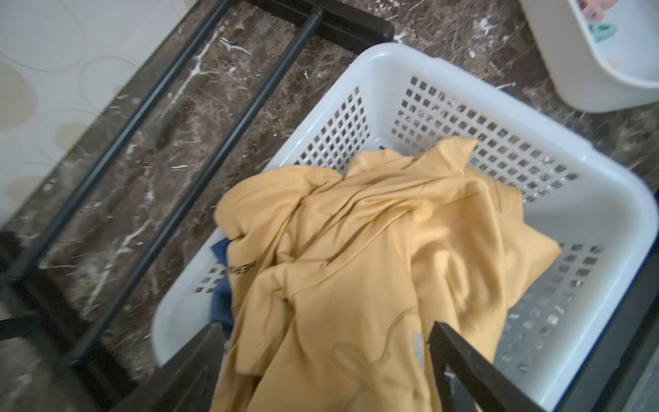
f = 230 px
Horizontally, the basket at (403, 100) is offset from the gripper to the right.
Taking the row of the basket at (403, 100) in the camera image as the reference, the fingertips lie below it.
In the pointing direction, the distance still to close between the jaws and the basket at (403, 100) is 8 inches.
